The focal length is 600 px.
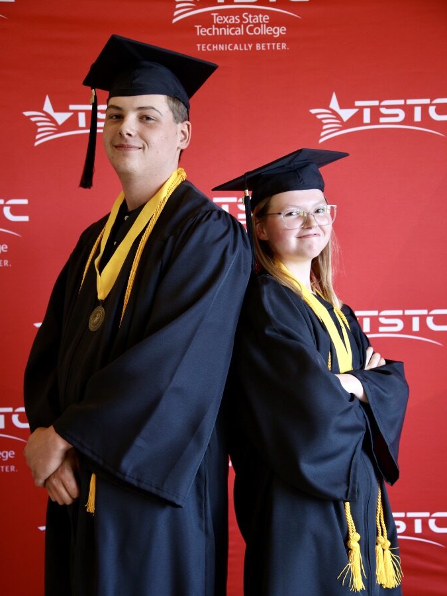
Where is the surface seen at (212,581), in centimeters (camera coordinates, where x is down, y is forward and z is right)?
(84, 178, -3)

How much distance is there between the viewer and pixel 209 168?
9.91 feet

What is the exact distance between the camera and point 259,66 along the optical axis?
2999 millimetres

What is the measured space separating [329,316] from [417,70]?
65.7 inches

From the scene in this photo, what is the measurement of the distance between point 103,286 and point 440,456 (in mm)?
2100

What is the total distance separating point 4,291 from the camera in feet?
9.76

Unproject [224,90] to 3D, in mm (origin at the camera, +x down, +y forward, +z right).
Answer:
(-1027, 3002, 7)

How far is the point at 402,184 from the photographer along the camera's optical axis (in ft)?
9.93

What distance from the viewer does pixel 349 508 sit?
185 centimetres

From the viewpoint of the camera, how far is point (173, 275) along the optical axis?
1654 millimetres

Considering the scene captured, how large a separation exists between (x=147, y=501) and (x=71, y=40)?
2300mm

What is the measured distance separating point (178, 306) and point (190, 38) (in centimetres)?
187

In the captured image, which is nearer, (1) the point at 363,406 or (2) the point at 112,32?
(1) the point at 363,406

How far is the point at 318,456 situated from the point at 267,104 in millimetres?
1919

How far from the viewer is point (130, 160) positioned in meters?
1.82

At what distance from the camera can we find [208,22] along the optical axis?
299 centimetres

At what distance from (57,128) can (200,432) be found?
6.42 ft

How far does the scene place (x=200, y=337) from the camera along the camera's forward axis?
1620 mm

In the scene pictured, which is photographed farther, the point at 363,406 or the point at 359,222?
the point at 359,222

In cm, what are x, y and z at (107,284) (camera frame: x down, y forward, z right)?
(-4, 182, -35)

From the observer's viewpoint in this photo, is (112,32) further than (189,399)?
Yes
